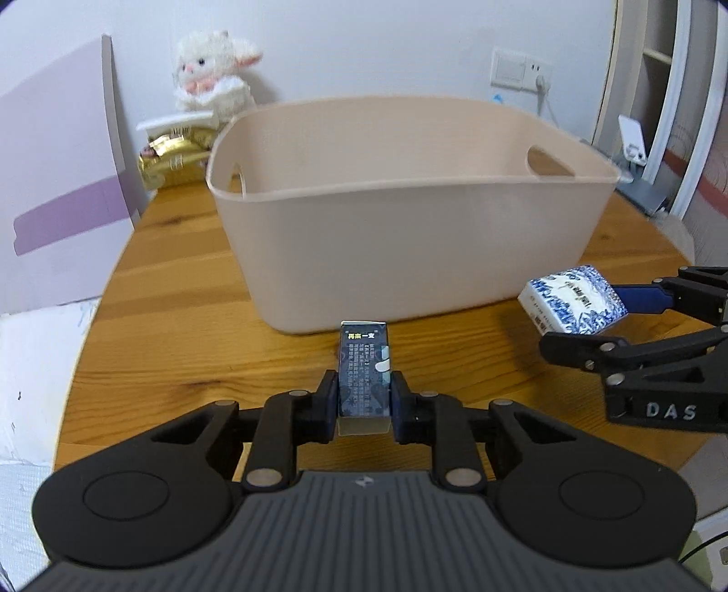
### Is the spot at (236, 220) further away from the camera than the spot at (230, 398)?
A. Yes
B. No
B

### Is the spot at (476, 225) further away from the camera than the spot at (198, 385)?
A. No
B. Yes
A

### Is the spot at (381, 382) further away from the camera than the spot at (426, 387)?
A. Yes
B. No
B

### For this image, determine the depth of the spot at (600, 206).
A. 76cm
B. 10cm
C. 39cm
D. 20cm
D

